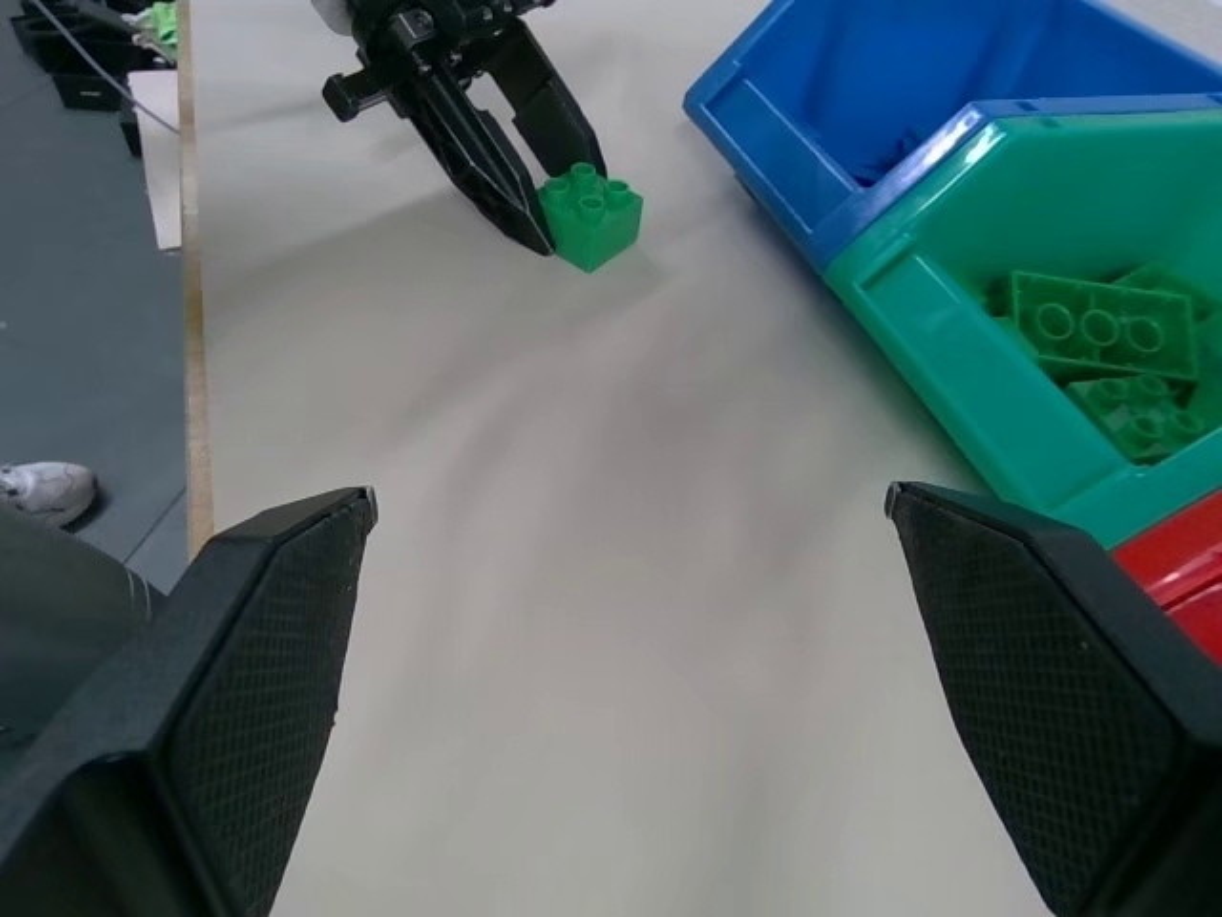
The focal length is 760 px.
If you stood facing the lens, would the blue block at (837, 100) be on your right compared to the small green plastic brick at (592, 211)? -> No.
If crop_x is updated from the small green plastic brick at (592, 211)'s center x to the blue block at (837, 100)'s center x, does the crop move toward the left or right? -> Right.
